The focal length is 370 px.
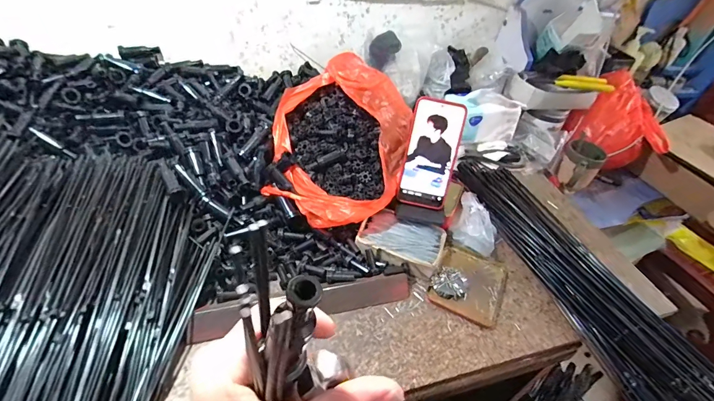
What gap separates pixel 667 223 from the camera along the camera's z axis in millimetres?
1011

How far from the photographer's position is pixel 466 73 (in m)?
0.833

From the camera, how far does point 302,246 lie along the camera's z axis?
544 mm

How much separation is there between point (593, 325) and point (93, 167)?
72.6 cm

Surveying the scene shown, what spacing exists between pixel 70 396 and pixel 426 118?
0.521 m

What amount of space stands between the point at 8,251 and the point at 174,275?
161 millimetres

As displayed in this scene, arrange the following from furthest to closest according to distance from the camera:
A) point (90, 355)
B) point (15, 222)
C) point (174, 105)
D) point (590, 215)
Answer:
point (590, 215) → point (174, 105) → point (15, 222) → point (90, 355)

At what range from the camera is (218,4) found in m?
0.694

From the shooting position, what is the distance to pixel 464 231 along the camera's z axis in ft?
1.930

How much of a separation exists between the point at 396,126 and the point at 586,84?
492mm

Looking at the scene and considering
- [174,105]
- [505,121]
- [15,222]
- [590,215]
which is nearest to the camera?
[15,222]

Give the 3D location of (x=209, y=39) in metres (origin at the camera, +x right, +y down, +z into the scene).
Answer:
(-0.287, -0.314, 0.733)

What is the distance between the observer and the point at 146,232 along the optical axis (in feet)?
1.570

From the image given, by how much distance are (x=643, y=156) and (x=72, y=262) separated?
3.540ft

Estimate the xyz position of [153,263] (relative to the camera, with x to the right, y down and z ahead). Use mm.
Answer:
(-248, 77, 458)

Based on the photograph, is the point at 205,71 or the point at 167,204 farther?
the point at 205,71

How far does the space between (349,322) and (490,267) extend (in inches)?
9.81

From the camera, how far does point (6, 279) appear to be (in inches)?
15.36

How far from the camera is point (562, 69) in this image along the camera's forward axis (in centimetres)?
81.2

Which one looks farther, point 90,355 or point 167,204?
point 167,204

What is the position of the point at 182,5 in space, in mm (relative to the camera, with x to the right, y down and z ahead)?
(-317, -356, 686)

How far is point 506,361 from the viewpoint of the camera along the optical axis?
46.9 cm

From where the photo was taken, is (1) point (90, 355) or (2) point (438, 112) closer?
(1) point (90, 355)
